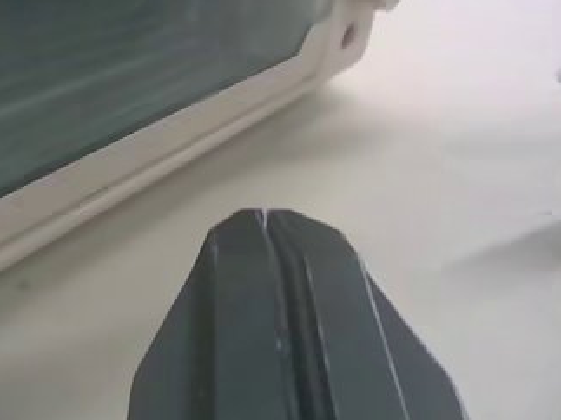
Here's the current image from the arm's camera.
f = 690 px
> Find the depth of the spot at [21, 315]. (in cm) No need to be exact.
21
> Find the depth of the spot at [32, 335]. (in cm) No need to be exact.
20
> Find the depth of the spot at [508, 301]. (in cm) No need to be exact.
26
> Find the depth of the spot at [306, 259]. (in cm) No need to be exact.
8
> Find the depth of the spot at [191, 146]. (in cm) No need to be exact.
27
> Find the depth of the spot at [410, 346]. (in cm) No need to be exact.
7
